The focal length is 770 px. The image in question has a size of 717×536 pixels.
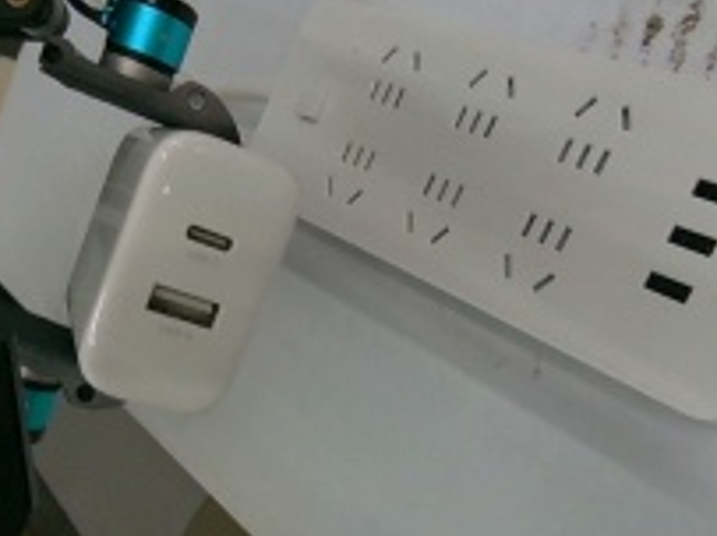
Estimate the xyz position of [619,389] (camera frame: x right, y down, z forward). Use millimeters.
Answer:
(82, 39, 246)

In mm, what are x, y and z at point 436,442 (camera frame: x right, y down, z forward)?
(28, 64, 280)

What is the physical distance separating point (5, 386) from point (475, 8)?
26.7 centimetres

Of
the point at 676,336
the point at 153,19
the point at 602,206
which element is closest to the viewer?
the point at 153,19

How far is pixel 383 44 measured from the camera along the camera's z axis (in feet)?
0.983

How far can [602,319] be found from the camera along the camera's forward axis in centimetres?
22.5

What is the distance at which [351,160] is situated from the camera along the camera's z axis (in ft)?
0.969

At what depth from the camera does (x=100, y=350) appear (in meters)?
0.127

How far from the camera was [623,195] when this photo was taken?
9.07 inches

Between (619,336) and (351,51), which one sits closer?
(619,336)

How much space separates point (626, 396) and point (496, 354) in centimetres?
4.7

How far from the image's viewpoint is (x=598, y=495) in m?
0.242

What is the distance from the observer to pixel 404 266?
0.271m

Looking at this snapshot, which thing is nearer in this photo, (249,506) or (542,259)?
(542,259)

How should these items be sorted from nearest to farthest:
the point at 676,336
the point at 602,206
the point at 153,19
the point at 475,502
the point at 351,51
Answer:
the point at 153,19, the point at 676,336, the point at 602,206, the point at 475,502, the point at 351,51

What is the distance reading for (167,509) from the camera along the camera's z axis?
1.278 meters

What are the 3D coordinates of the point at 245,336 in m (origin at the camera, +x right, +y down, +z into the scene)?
(-0.020, 0.012, 0.135)

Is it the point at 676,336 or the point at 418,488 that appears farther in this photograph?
the point at 418,488

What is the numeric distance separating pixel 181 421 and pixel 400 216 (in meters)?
0.160

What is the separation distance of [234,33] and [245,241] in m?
0.298

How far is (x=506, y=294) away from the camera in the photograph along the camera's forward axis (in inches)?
9.65

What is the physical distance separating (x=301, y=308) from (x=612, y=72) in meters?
0.156

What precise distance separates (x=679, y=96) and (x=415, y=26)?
10.4cm
